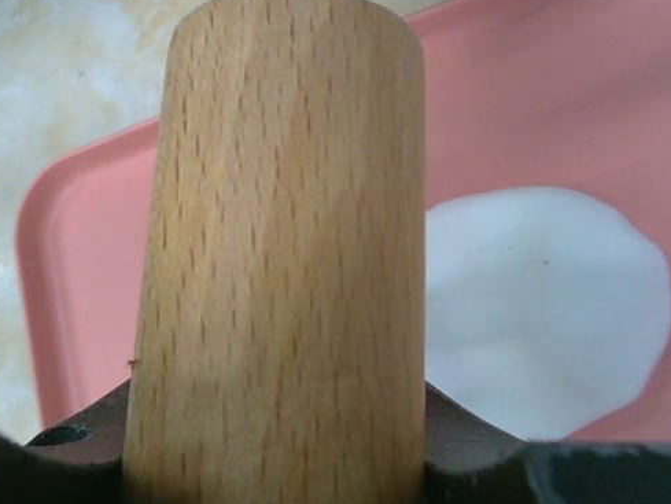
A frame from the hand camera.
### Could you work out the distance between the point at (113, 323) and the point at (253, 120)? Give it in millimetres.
201 mm.

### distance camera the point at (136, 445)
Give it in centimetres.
6.3 cm.

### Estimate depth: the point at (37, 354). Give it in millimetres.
242 mm.

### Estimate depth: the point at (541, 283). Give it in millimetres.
177 mm.

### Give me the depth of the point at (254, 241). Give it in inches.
2.4 in.

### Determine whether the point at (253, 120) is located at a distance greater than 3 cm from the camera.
Yes.

